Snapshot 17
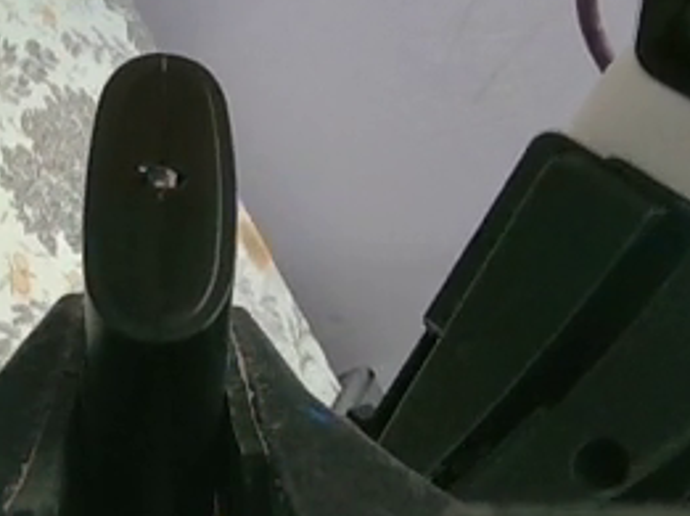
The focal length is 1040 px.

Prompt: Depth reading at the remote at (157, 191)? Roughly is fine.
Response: About 0.09 m.

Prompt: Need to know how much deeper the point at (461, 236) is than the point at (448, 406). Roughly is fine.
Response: About 0.59 m.

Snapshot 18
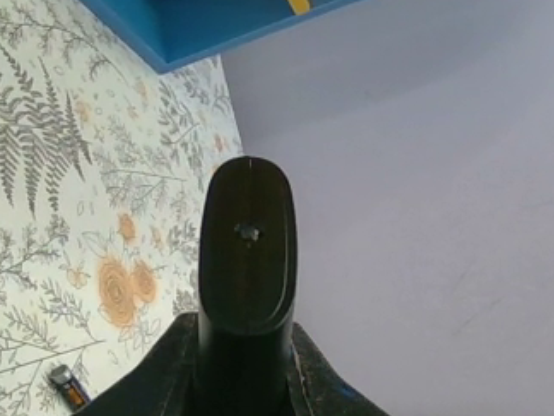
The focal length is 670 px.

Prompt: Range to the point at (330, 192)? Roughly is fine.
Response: About 0.81 m.

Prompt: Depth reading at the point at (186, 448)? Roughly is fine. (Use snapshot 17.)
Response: About 0.10 m.

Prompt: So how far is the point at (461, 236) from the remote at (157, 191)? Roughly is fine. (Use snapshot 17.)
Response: About 0.69 m.

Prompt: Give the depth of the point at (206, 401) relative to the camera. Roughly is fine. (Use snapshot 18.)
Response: About 0.10 m.

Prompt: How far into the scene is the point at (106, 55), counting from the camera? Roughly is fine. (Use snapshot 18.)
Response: About 0.50 m.

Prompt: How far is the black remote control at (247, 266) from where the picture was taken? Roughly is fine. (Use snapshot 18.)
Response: About 0.09 m.

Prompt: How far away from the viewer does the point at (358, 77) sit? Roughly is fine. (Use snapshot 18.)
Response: About 0.82 m.

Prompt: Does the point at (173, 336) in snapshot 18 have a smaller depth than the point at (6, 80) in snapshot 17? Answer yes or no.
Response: Yes.

